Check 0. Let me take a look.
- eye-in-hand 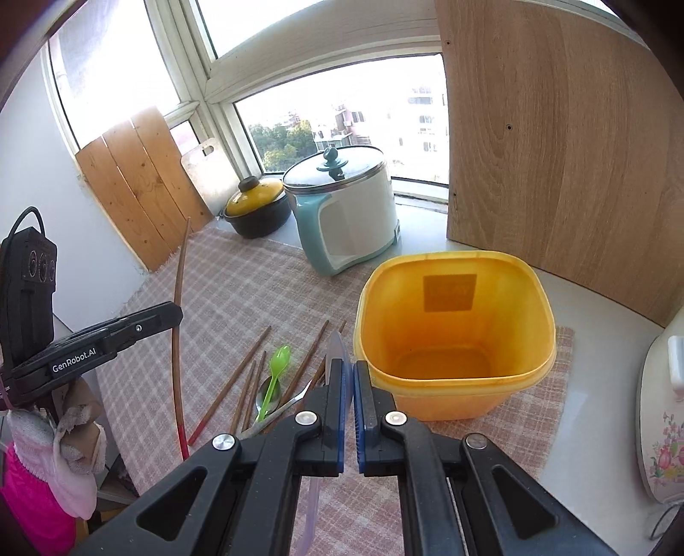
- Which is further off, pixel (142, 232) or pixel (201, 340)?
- pixel (142, 232)
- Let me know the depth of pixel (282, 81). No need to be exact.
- 18 inches
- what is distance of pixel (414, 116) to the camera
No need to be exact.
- 17 inches
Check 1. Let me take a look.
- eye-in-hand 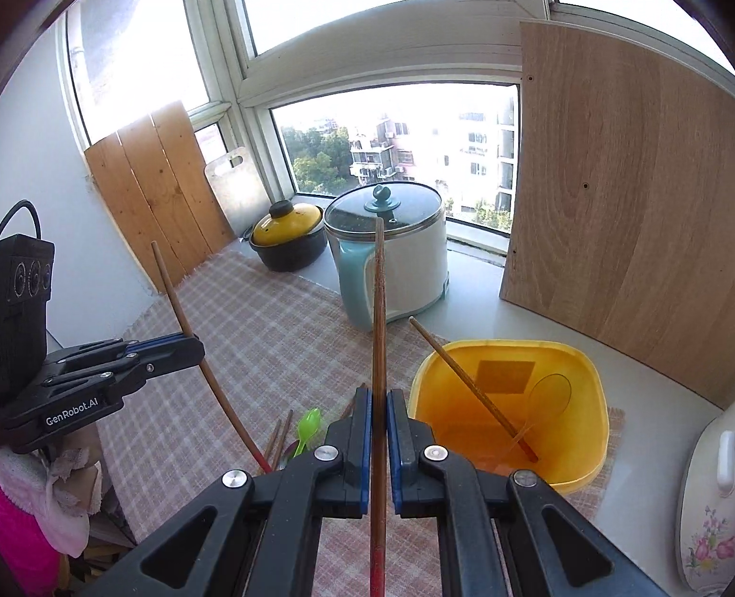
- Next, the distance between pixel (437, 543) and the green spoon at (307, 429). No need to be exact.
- 8 inches
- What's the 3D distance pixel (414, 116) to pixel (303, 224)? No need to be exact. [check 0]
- 13 inches
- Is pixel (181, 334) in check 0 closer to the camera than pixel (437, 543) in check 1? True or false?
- false
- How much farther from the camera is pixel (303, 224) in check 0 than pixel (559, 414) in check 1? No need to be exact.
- 5 inches
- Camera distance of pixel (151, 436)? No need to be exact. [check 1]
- 13 inches
